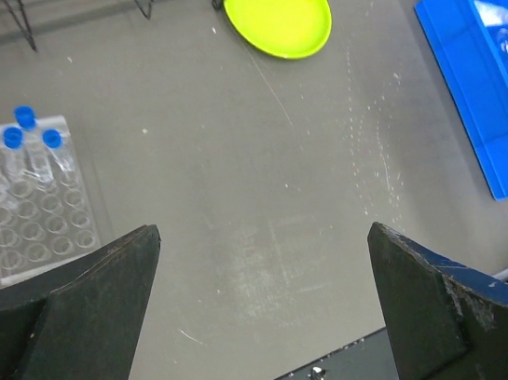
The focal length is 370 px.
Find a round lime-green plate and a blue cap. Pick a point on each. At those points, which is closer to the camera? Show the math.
Round lime-green plate: at (277, 6), depth ≈ 47.9 cm
Blue cap: at (24, 114), depth ≈ 26.9 cm
Depths: 26.9 < 47.9
Answer: blue cap
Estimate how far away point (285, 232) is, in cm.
41.3
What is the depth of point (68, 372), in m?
0.08
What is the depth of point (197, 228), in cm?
38.0
